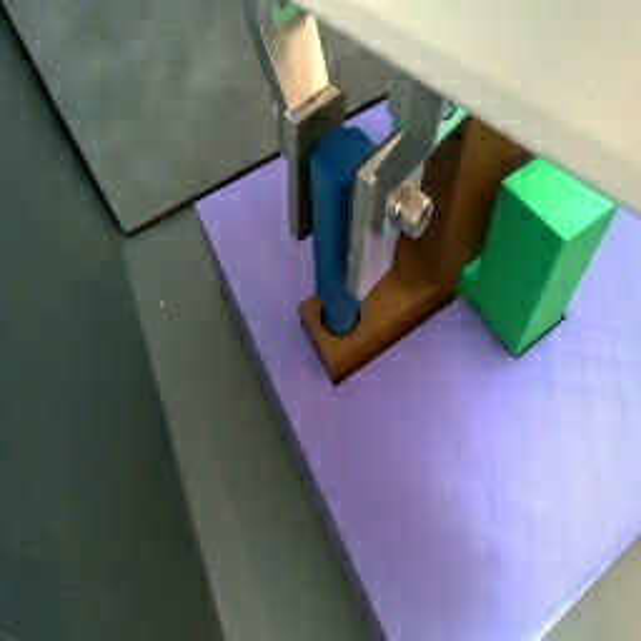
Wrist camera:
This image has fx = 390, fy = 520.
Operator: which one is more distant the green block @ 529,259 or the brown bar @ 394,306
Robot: the brown bar
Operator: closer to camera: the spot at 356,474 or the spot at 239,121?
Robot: the spot at 356,474
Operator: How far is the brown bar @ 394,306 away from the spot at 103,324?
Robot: 16.6 centimetres
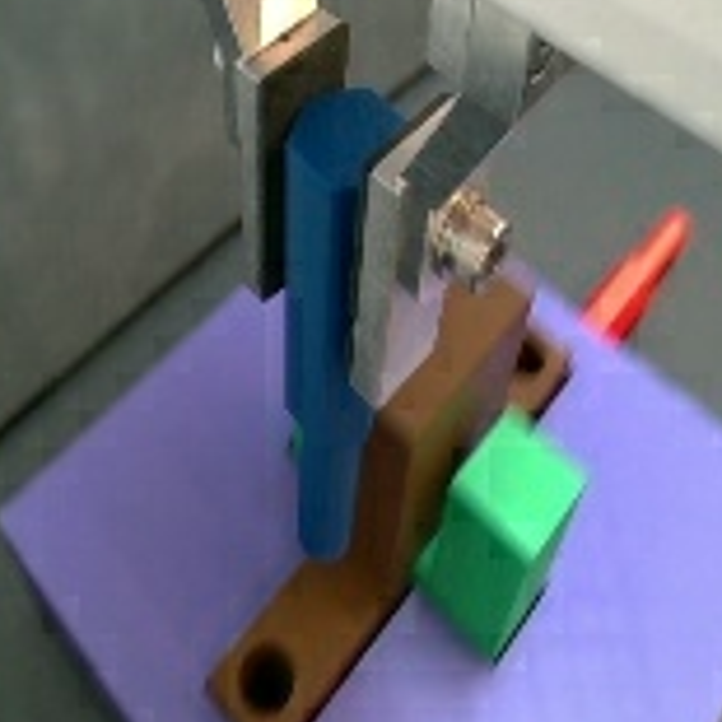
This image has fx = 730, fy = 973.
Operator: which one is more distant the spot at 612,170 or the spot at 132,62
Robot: the spot at 612,170
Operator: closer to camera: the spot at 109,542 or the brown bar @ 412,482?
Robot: the brown bar @ 412,482
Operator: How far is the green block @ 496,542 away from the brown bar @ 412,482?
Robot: 3.0 centimetres
